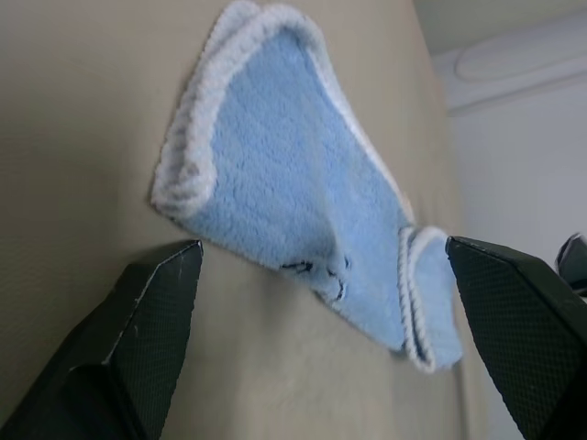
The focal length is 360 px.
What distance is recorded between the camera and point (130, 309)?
62 mm

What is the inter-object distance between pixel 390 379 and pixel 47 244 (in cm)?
21.1

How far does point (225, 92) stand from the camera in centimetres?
10.3

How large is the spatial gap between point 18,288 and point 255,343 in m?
0.069

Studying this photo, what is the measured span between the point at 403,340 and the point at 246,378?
0.153 metres

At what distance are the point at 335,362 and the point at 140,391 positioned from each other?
0.367 feet

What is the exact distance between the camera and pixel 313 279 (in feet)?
0.450

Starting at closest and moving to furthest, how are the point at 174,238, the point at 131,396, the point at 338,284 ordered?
the point at 131,396, the point at 174,238, the point at 338,284

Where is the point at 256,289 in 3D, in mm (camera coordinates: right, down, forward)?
(-12, 22, 117)

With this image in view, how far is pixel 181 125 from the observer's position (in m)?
0.093

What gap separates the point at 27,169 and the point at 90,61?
28mm

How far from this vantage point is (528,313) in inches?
2.64

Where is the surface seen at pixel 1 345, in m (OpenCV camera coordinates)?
(-0.051, 0.021, 0.062)

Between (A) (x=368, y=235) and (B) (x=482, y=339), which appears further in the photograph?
(A) (x=368, y=235)

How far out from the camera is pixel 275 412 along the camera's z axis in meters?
0.119

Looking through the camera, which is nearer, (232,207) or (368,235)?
(232,207)

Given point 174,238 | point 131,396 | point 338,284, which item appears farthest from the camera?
point 338,284

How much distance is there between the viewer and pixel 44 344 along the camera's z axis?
66mm

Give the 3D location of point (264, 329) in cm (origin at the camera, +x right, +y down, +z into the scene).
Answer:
(-1.0, 3.6, 11.9)

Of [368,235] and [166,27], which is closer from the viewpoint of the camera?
[166,27]

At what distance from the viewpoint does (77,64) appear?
75 millimetres

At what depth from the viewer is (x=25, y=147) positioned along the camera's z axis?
0.066m

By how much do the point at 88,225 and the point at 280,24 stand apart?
0.096 meters
